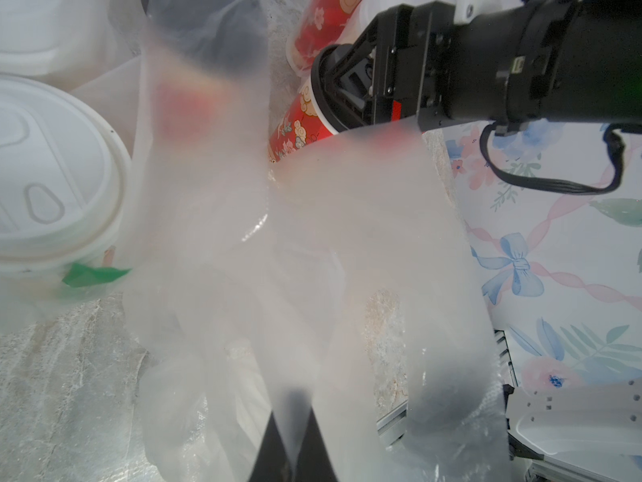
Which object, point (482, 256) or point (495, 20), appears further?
point (482, 256)

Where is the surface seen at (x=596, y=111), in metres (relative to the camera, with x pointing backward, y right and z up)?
(-0.146, 0.134, 0.059)

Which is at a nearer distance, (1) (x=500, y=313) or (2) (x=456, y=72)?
(2) (x=456, y=72)

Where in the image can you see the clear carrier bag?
(292, 271)

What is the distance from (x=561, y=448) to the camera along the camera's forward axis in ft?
1.241

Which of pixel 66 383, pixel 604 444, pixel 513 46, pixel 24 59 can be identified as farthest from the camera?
pixel 604 444

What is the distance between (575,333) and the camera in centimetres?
62.4

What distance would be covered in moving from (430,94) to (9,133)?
222mm

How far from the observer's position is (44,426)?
0.687 feet

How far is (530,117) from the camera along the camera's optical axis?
166 mm

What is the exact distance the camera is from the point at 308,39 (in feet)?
1.366

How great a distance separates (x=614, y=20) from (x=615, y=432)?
1.289 feet

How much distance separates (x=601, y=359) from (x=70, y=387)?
88.5 cm

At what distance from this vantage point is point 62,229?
10.8cm

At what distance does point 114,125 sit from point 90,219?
0.057 meters

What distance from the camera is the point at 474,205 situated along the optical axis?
75.2 cm

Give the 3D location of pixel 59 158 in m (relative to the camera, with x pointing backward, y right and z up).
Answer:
(-0.112, -0.119, 0.035)

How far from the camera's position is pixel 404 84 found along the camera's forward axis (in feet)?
0.608
